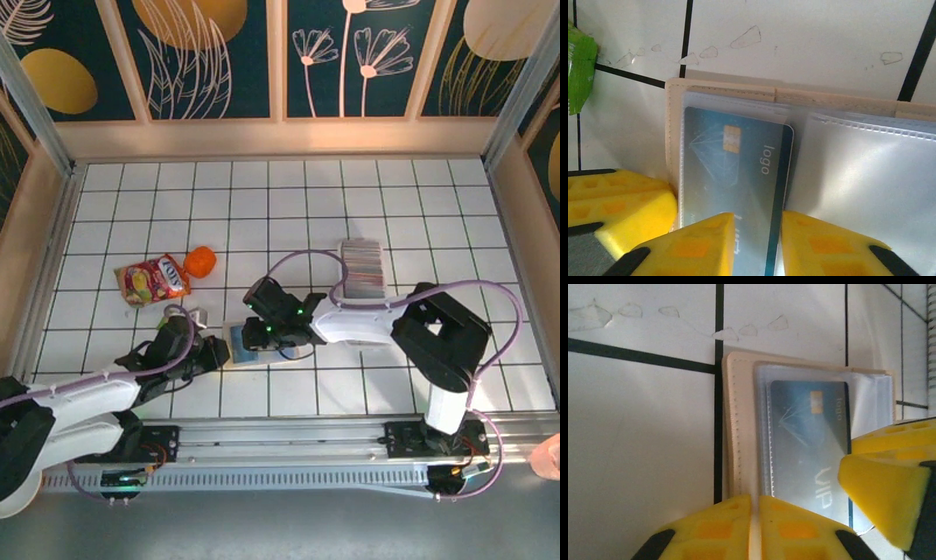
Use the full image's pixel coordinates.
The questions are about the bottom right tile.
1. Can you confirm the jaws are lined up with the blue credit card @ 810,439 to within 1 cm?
no
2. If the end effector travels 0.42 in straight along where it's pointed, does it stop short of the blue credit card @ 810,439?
yes
